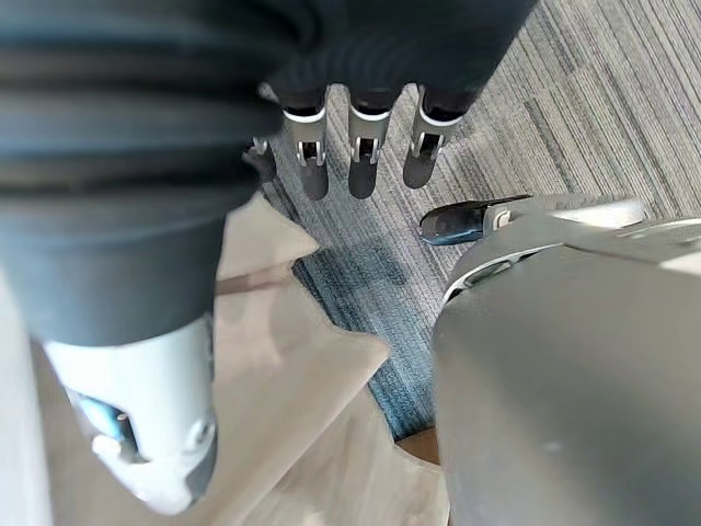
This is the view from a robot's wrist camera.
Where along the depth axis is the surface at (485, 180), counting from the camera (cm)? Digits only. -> 54.7
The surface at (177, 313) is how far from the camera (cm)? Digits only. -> 5.8
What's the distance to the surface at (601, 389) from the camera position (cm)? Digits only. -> 8.0
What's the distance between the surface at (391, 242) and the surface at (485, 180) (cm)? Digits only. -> 18.4
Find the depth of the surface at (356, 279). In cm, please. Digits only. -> 59.9
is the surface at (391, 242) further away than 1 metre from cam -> no
